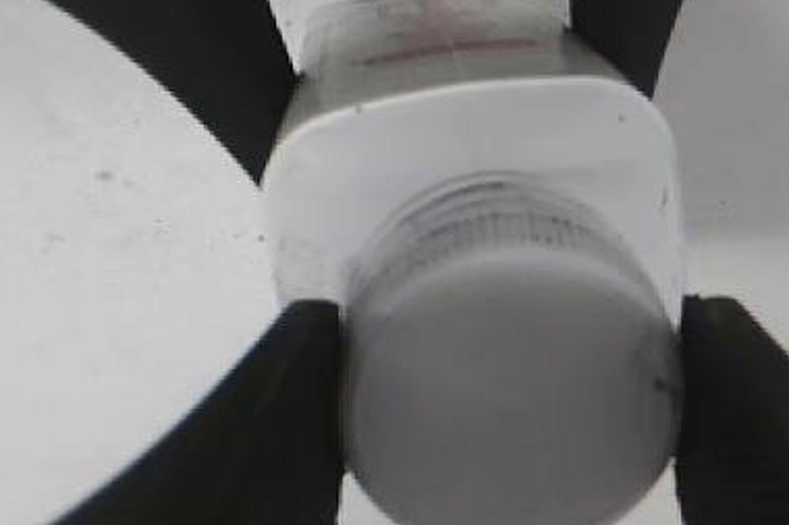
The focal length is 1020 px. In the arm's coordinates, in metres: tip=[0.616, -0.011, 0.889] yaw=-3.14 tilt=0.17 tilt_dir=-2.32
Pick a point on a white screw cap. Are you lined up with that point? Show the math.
White screw cap: pixel (503, 420)
Spot straight below the gripper: (514, 376)
Offset right in the picture: about -0.002 m
Offset up in the picture: about -0.001 m
Picture right, in the arm's axes = (cos(yaw), sin(yaw)) = (cos(-3.14), sin(-3.14)) = (-1.000, -0.002)
Picture up, in the arm's axes = (-sin(yaw), cos(yaw)) = (0.002, -1.000)
Move = offset right * picture right + offset up * picture up = -0.002 * (-1.000, -0.002) + (-0.001) * (0.002, -1.000) = (0.002, 0.001) m
New position = tip + move = (0.616, -0.011) + (0.002, 0.001) = (0.618, -0.010) m
Length of the move = sqrt(0.002^2 + 0.001^2) = 0.002 m
Lined up (within 0.02 m)? 0.002 < 0.02, so yes
